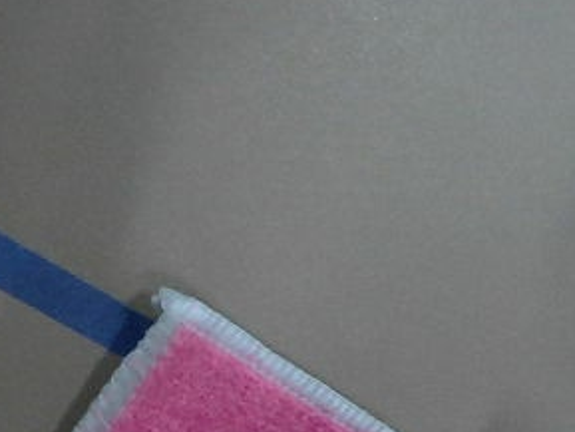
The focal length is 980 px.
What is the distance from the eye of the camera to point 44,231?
0.219 meters

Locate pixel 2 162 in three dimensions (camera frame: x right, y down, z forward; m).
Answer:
(-0.063, -0.012, 0.214)

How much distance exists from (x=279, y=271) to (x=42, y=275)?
0.058 metres

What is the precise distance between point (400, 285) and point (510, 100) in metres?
0.061

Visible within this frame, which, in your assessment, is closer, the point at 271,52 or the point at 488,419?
the point at 271,52

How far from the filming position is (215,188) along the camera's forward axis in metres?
0.236

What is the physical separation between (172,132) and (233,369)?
58mm

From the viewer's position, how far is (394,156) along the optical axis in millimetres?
256

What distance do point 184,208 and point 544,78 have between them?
0.112 m

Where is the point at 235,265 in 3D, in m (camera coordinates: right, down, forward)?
(-0.013, 0.012, 0.239)

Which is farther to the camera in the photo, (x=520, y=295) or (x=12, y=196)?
(x=520, y=295)

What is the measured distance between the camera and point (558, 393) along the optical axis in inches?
11.11

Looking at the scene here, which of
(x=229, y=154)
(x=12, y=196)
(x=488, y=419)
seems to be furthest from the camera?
(x=488, y=419)

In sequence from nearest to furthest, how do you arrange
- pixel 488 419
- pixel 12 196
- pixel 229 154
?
pixel 12 196, pixel 229 154, pixel 488 419

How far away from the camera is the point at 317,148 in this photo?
24.6 centimetres

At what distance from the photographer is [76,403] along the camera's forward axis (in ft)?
0.736

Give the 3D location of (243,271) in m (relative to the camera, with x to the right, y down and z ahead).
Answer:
(-0.011, 0.013, 0.240)

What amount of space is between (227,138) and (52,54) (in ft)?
0.152

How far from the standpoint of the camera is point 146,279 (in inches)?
9.04

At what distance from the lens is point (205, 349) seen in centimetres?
23.0

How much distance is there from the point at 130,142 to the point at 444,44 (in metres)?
0.091

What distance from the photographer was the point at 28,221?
0.713ft

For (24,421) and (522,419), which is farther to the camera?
(522,419)
